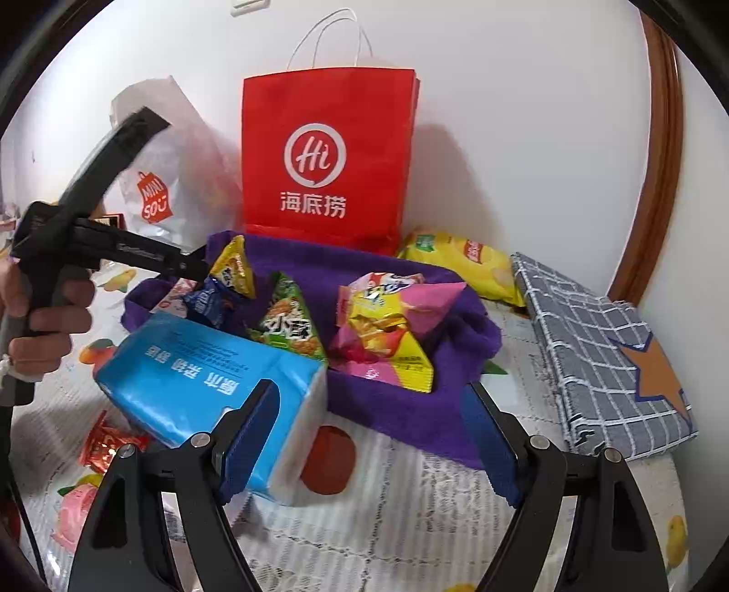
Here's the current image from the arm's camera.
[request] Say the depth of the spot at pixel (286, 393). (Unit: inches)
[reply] Maybe 5.6 in.
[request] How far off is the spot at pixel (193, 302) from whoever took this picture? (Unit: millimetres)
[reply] I'd estimate 235 mm.
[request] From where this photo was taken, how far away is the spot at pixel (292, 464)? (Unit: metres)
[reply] 0.134 m.
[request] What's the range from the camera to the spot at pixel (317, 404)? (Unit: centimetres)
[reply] Its depth is about 16.6 cm.
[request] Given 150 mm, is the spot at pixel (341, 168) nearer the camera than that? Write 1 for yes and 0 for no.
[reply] 0
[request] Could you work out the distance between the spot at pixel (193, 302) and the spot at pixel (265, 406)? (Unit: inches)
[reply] My estimate is 7.9 in.
